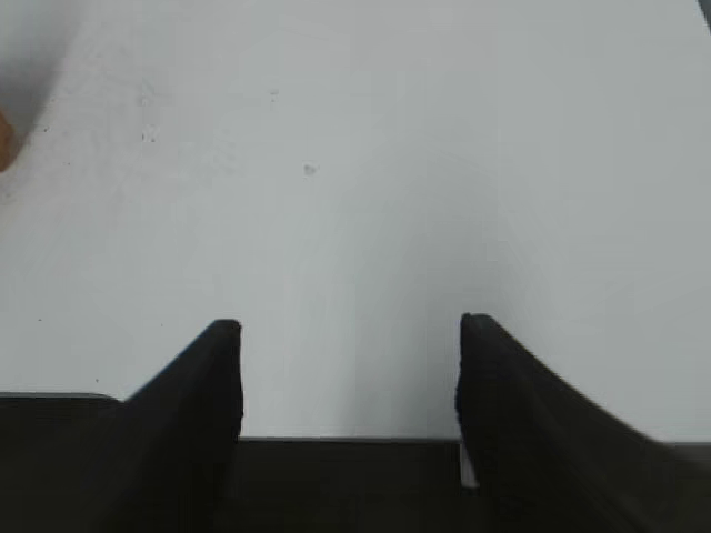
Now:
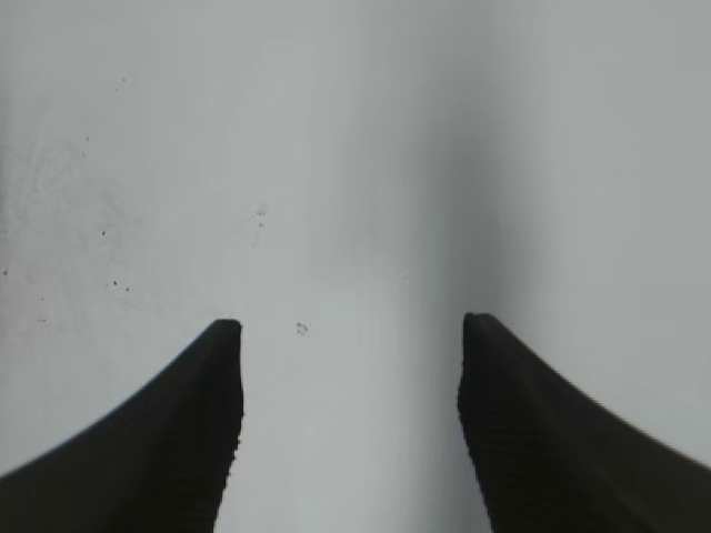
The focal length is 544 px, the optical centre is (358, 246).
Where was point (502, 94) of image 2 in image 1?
[482, 15]
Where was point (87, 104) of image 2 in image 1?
[145, 22]
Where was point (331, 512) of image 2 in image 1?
[327, 330]
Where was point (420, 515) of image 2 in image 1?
[421, 332]
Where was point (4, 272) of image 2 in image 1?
[42, 130]
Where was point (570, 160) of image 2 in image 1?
[542, 54]
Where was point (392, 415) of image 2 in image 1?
[392, 241]
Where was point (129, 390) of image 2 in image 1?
[136, 220]
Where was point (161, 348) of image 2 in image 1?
[174, 186]
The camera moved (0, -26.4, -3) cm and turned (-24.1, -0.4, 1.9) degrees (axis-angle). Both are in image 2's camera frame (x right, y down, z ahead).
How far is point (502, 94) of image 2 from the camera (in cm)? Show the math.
In image 1: (482, 15)
Lens distortion: small
With the camera's turn undone = (482, 15) rotated by (24.1, 0.4, -1.9) degrees = (516, -347)
Disparity in y = -347 − 94 = -441 px
Pixels from centre = -347 − 246 = -593 px
Depth = (focal length × move down − pixels from centre × move ahead) ÷ disparity = (544 × (-26.4) − (-593) × (-3)) ÷ (-441) = (-14361.6 − 1779) ÷ (-441) = -16140.6 ÷ (-441) = 36.6 cm
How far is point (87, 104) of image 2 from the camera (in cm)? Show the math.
In image 1: (145, 22)
Lens distortion: small
With the camera's turn undone = (145, 22) rotated by (24.1, 0.4, -1.9) degrees = (64, -314)
Disparity in y = -314 − 104 = -418 px
Pixels from centre = -314 − 246 = -560 px
Depth = (focal length × move down − pixels from centre × move ahead) ÷ disparity = (544 × (-26.4) − (-560) × (-3)) ÷ (-418) = (-14361.6 − 1680) ÷ (-418) = -16041.6 ÷ (-418) = 38.4 cm
